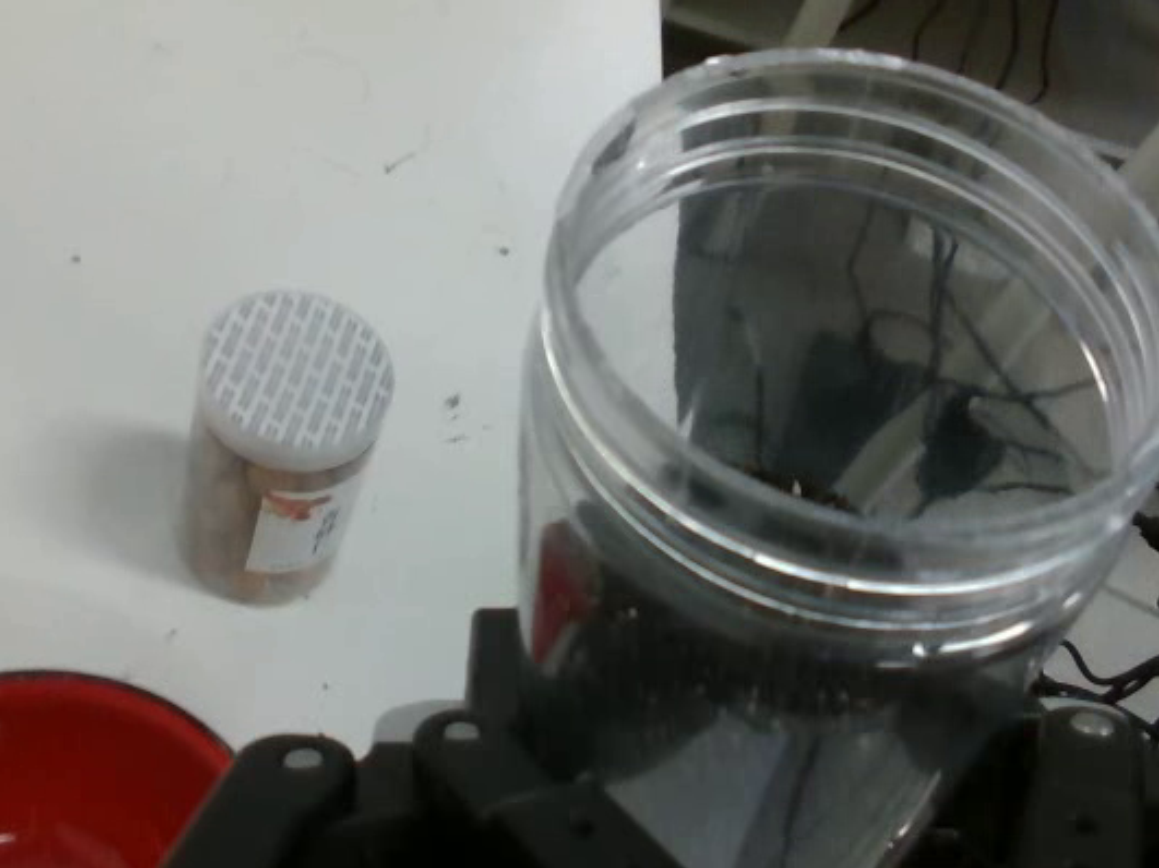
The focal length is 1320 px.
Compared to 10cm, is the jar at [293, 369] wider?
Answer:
no
